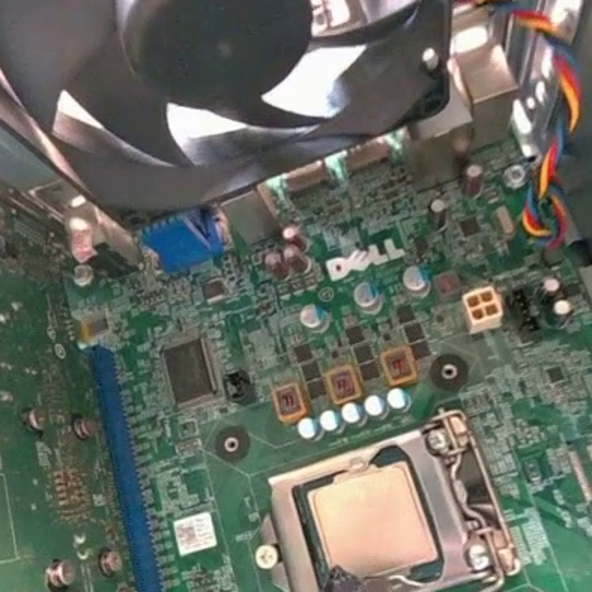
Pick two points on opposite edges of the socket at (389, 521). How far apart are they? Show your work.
Physical size ≈ 6.8 cm
Edge pixels: (283, 557), (491, 488)
Size in pixels = √((491 − 283)² + (557 − 488)²) = 219 px
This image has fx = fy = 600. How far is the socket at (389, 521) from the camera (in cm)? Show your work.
Distance = focal length × physical size ÷ size in pixels = 600 × 6.8 ÷ 219 = 18.6 cm
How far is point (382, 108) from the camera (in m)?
0.154
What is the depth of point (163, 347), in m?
0.216
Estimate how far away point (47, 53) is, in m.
0.115
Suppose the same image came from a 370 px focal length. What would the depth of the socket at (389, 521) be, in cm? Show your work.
Distance = focal length × physical size ÷ size in pixels = 370 × 6.8 ÷ 219 = 11.5 cm
